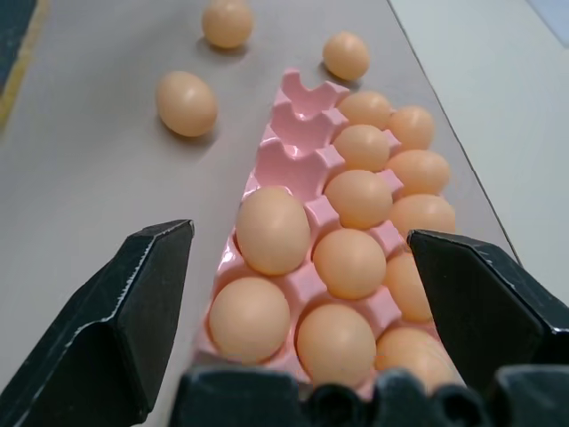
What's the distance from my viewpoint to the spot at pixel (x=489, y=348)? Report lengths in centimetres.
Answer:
About 6.9 cm from the camera.
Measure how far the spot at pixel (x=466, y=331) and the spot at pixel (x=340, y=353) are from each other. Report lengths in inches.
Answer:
Close to 3.6 in.
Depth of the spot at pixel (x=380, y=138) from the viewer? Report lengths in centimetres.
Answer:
Close to 24.4 cm.
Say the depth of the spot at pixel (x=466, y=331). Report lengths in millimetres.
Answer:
I'd estimate 76 mm.
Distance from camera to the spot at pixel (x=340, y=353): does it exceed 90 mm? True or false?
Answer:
True.
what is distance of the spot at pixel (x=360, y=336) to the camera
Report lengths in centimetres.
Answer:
Approximately 16.4 cm.
